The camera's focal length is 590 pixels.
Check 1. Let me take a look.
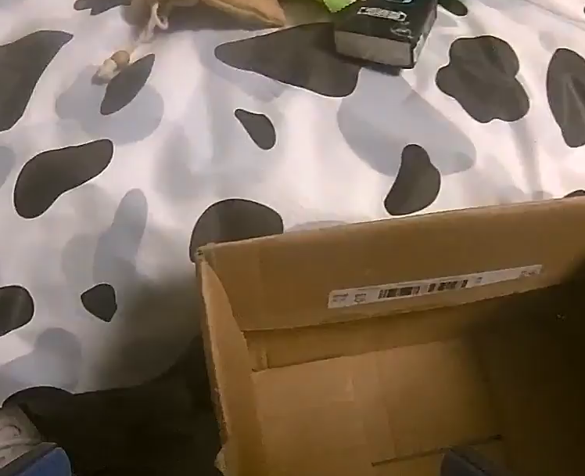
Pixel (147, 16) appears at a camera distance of 365 millimetres.
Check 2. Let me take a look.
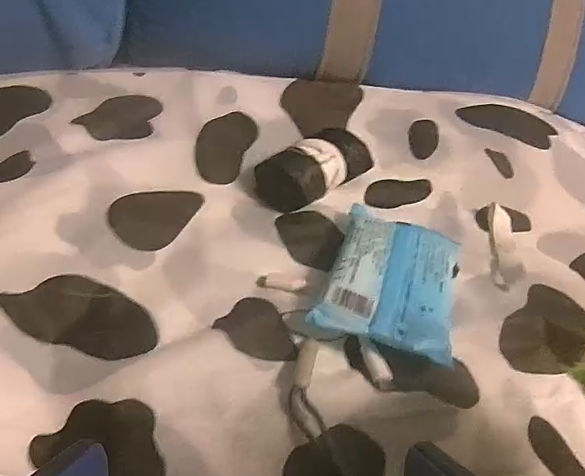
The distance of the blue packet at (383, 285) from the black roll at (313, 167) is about 103 millimetres.
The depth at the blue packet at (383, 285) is 330 millimetres.
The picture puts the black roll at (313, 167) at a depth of 392 millimetres.
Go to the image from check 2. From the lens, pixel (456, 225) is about 423 millimetres away.
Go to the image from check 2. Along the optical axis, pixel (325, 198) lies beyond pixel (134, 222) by 76 millimetres.
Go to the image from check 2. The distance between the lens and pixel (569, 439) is 282 millimetres.
